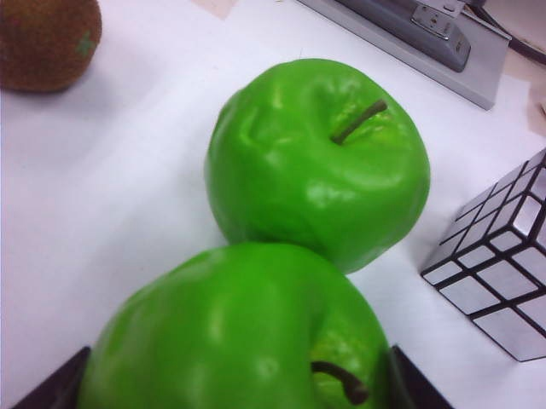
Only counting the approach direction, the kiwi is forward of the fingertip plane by 9.5 centimeters.
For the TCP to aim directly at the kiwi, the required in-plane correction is 8.0 centimeters left and 5.8 centimeters up.
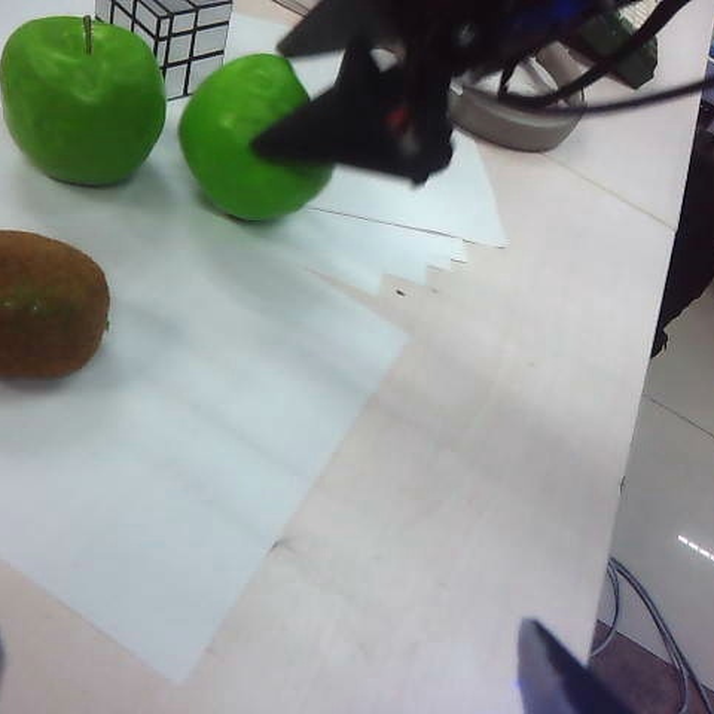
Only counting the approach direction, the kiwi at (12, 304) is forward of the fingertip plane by 16.4 centimeters.
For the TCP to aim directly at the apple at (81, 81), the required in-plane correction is 10.2 centimeters left and 4.0 centimeters up.
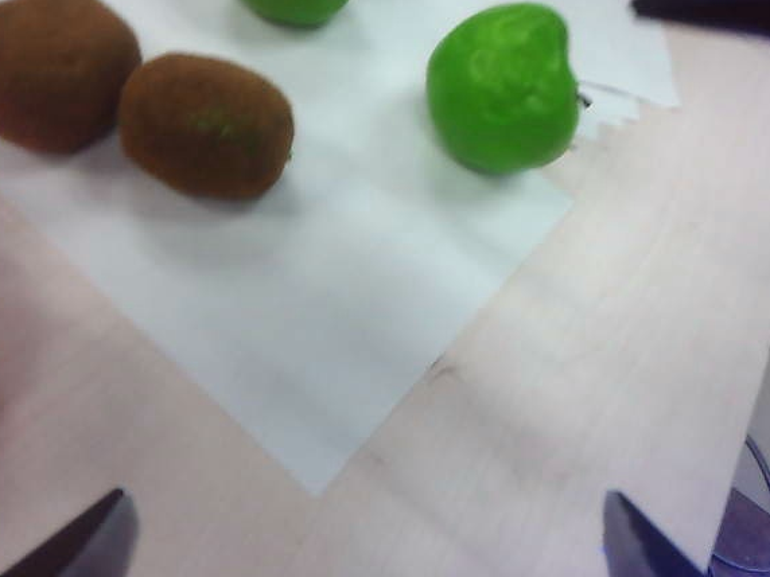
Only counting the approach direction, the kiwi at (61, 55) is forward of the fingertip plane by 17.9 centimeters.
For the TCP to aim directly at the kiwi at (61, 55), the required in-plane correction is 13.3 centimeters left and 3.2 centimeters up.
